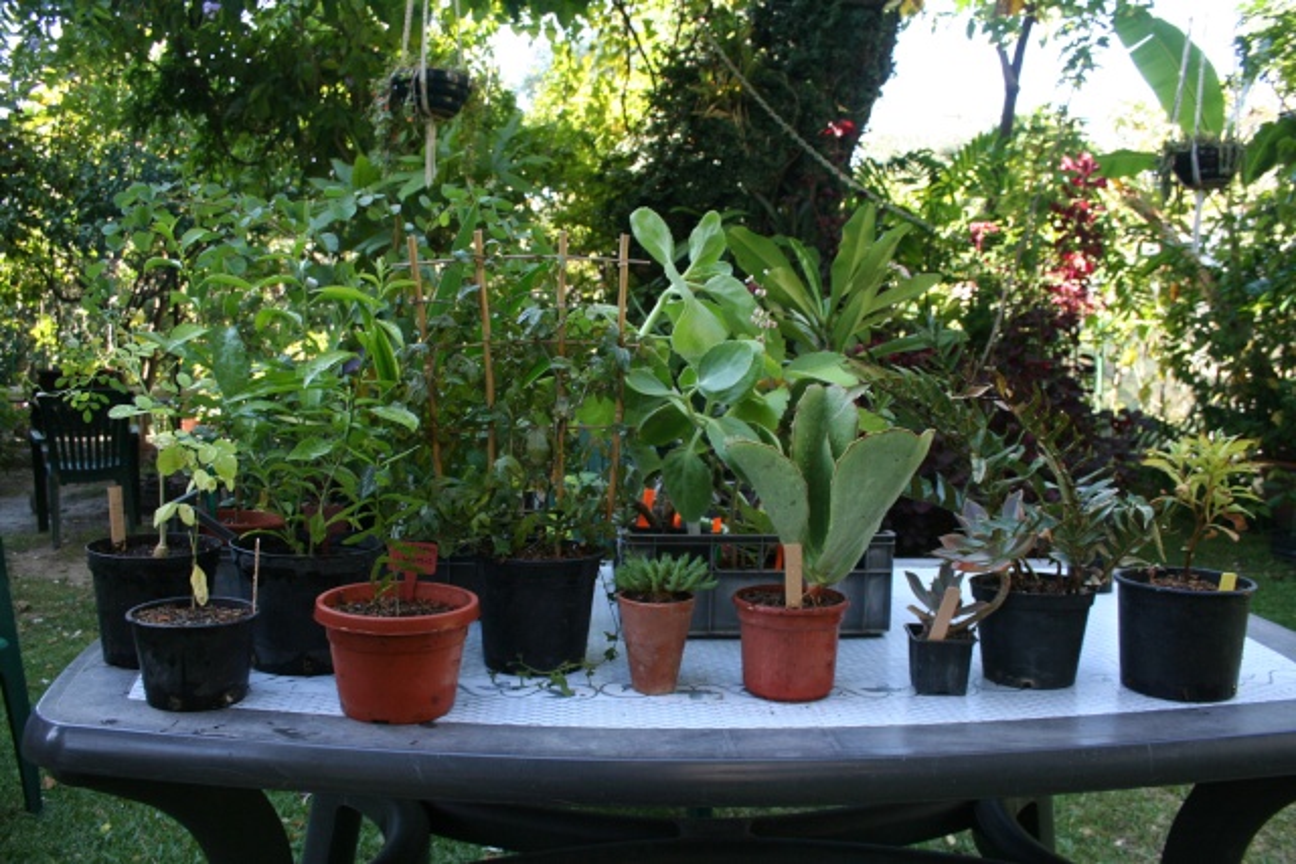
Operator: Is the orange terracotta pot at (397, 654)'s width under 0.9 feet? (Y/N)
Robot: Y
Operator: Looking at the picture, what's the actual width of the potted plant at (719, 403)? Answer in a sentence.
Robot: It measures about 1 foot.
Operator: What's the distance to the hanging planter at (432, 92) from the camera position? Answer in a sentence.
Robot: That's 13 feet.
